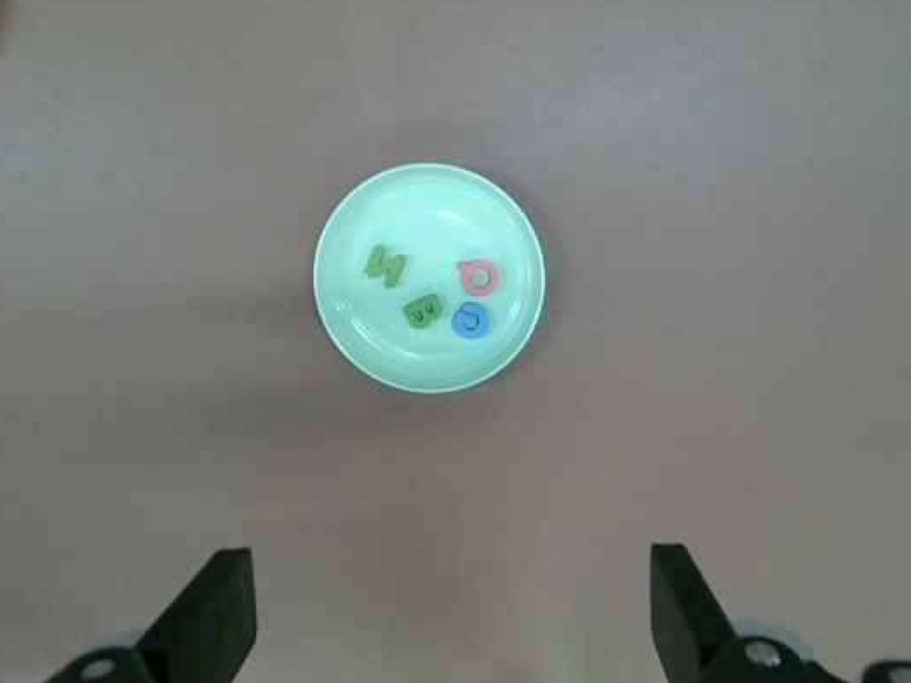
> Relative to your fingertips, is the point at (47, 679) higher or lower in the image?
lower
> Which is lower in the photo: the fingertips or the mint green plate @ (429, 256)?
the fingertips
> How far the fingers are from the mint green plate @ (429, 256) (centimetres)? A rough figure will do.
45
